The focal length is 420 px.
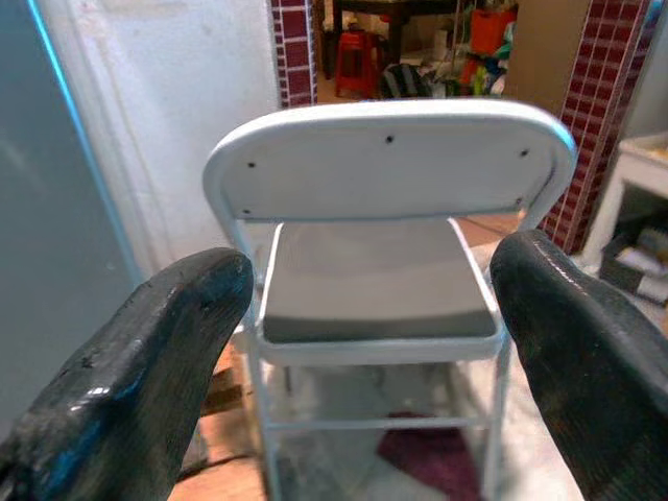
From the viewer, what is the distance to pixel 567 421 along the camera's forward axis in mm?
73

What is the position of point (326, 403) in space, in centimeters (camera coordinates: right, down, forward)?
(-1.7, 39.6, 105.9)

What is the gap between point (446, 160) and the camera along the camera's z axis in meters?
0.441

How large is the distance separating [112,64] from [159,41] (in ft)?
0.309

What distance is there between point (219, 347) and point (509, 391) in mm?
1181

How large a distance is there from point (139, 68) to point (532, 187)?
70.9 cm

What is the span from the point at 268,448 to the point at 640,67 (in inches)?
54.59

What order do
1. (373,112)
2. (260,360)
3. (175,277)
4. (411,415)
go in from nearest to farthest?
1. (175,277)
2. (373,112)
3. (260,360)
4. (411,415)

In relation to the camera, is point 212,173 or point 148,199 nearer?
point 212,173

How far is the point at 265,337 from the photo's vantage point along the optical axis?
0.685m

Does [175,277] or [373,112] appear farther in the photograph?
[373,112]

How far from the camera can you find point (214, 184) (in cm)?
48.0

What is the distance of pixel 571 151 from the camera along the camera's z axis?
1.424ft

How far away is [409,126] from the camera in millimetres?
406

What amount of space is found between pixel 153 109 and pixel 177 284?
0.844 m

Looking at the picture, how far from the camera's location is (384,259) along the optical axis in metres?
0.808

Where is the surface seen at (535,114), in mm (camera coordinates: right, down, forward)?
(199, -130, 408)

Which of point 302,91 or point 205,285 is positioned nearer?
point 205,285

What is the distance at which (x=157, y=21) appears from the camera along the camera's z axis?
2.505 ft

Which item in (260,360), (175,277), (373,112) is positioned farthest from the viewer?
(260,360)

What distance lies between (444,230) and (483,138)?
47.4 cm

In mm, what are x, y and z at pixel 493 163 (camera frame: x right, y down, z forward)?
(171, -89, 445)

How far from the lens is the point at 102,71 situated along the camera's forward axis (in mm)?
755
